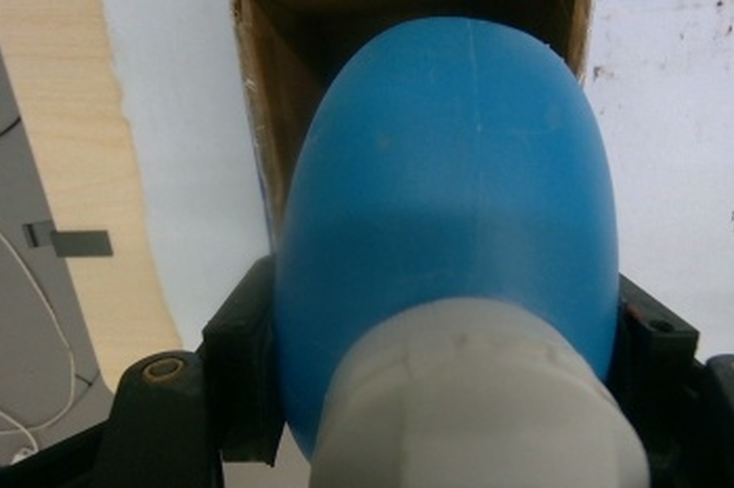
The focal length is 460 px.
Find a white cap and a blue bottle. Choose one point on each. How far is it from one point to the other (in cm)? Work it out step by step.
White cap: pixel (472, 415), depth ≈ 4.8 cm
Blue bottle: pixel (451, 195), depth ≈ 6.6 cm
Gap in the image plane ≈ 2.6 cm
Depth gap = 6.6 − 4.8 = 1.8 cm
Straight-line distance = √(gap in the image plane² + depth gap²) = √(2.6² + 1.8²) = 3.2 cm
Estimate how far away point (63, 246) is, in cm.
34.4
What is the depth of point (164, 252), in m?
0.336
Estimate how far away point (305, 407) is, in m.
0.073
